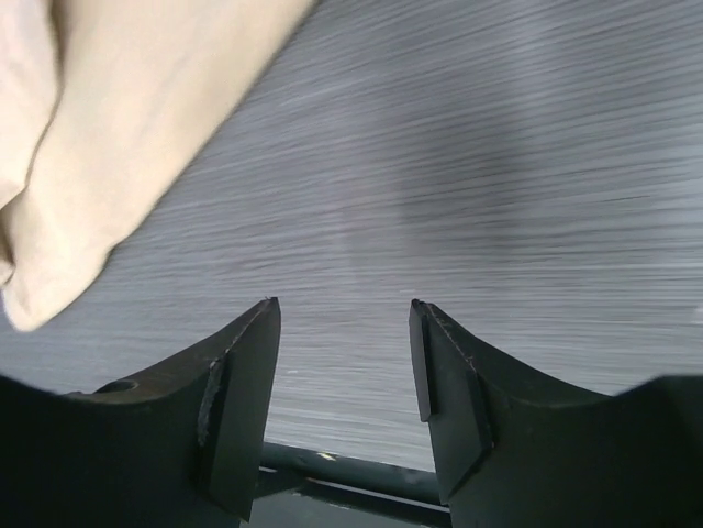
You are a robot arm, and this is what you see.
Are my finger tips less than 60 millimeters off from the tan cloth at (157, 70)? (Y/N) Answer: N
